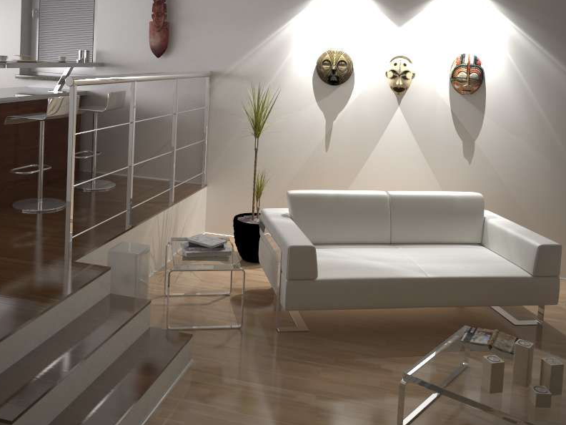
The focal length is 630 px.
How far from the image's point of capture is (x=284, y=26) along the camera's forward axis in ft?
17.4

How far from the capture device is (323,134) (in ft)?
17.9

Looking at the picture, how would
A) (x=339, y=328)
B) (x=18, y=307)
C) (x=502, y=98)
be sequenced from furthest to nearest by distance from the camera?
(x=502, y=98)
(x=339, y=328)
(x=18, y=307)

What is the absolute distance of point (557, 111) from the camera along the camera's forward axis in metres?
5.00

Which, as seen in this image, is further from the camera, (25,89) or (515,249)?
(25,89)

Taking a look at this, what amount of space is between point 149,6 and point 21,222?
93.8 inches

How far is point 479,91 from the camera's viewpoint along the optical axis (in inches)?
200

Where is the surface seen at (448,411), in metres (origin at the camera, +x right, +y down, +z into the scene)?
(0.79, 0.93, 3.31)

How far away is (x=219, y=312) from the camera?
166 inches

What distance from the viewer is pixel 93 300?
11.3 feet

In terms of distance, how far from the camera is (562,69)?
4.92 metres

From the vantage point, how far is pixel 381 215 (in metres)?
4.50

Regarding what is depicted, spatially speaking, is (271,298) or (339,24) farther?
(339,24)

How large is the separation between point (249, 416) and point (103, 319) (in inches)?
33.8

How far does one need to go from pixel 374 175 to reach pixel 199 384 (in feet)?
8.76

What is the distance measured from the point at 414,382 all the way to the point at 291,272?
0.98 metres

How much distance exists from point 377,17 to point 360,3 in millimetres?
191

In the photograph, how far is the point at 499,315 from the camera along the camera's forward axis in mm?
4490

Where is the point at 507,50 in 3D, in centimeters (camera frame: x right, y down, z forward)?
(181, -129, 497)

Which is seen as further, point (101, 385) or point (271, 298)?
point (271, 298)

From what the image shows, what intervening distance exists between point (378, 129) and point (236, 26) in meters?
1.55

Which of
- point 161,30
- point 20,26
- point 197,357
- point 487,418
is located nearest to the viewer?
point 487,418

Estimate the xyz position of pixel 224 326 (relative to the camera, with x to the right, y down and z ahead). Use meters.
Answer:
(-0.36, 0.68, 4.00)
